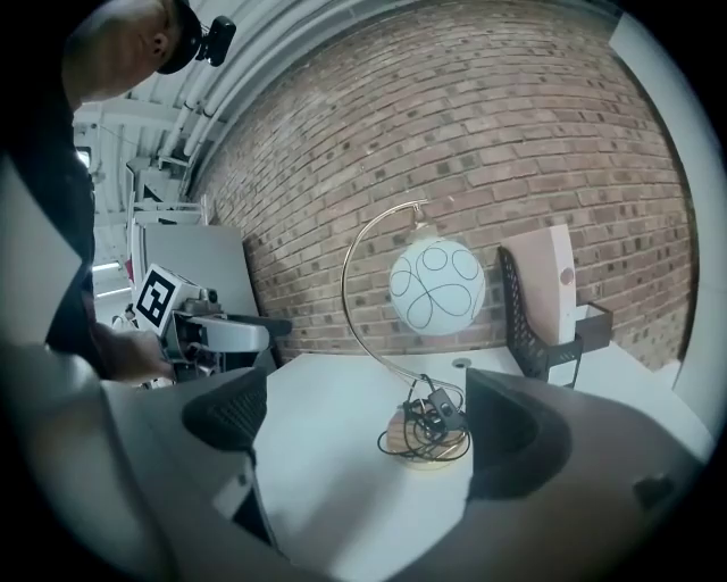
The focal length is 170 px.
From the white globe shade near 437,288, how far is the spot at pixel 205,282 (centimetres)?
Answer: 90.1
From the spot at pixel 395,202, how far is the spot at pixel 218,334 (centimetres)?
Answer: 55.5
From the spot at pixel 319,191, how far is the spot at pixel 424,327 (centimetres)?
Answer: 65.8
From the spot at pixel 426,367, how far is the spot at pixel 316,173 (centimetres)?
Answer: 82.3
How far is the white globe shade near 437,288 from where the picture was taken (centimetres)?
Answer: 17.5
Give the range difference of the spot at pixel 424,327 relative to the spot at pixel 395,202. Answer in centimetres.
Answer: -31.6
